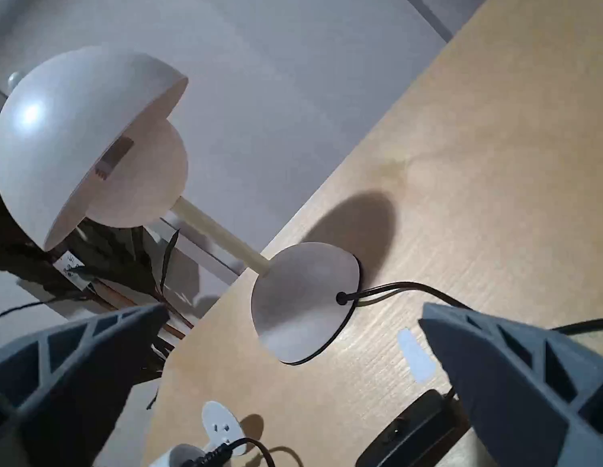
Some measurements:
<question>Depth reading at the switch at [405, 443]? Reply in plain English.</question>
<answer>The switch at [405, 443] appears at a camera distance of 0.183 m.</answer>
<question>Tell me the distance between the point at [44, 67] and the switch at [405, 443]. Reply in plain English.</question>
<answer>The distance of the point at [44, 67] from the switch at [405, 443] is about 0.316 m.</answer>
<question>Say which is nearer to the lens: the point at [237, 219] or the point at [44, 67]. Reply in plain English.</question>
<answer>In this photo, of the point at [237, 219] and the point at [44, 67], the one closer to the camera is the point at [44, 67].</answer>
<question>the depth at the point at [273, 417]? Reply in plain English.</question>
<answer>By my estimate, the point at [273, 417] is 0.320 m from the camera.</answer>
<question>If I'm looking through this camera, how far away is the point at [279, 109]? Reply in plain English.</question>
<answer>The photo places the point at [279, 109] at a depth of 1.647 m.</answer>
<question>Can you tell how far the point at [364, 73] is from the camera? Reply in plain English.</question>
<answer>The point at [364, 73] sits 1.511 m from the camera.</answer>
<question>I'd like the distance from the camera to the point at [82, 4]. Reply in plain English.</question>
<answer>From where the picture was taken, the point at [82, 4] is about 1.378 m away.</answer>
